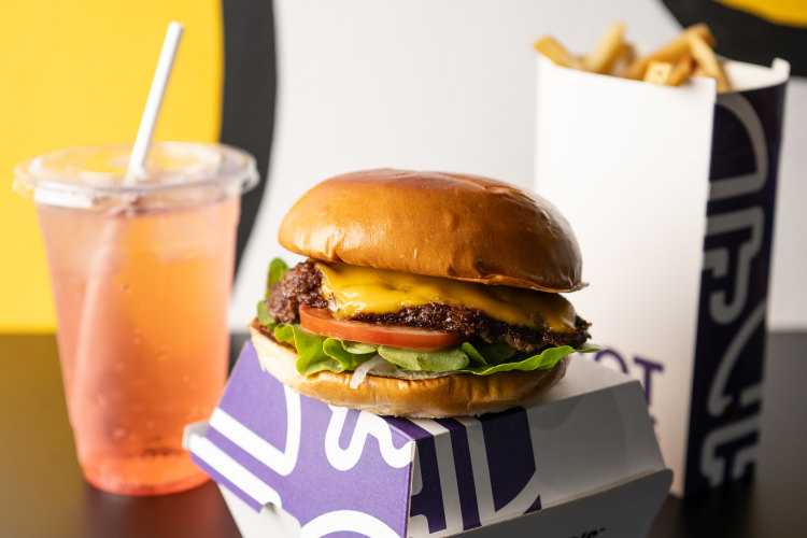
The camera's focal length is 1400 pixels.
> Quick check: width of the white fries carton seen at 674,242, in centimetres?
7.5 centimetres
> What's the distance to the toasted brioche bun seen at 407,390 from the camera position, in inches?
17.8 inches
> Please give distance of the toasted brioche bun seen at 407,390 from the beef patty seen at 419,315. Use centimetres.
2.6 centimetres
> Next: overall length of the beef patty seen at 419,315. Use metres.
0.105 metres
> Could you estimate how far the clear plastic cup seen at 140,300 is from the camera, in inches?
21.2 inches
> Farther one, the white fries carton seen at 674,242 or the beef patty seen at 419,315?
the white fries carton
